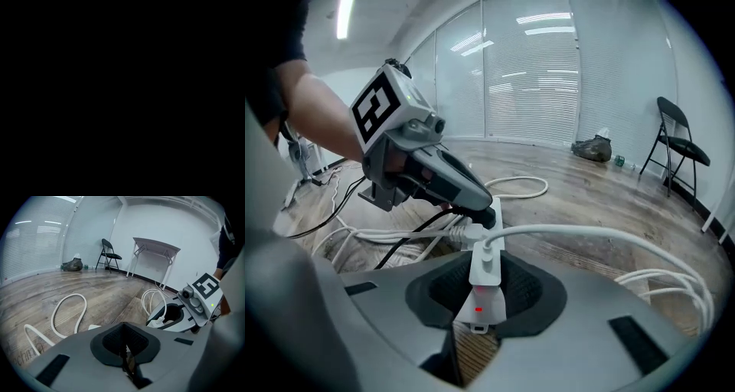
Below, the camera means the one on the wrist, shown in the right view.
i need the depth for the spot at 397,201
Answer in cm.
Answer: around 13.1 centimetres
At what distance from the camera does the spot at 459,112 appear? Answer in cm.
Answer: around 159.4 centimetres
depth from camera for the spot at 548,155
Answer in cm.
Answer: around 76.0 centimetres
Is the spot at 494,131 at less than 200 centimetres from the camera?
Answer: yes
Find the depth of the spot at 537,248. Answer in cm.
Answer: around 16.6 centimetres
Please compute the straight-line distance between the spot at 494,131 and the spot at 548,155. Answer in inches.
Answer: around 37.1 inches
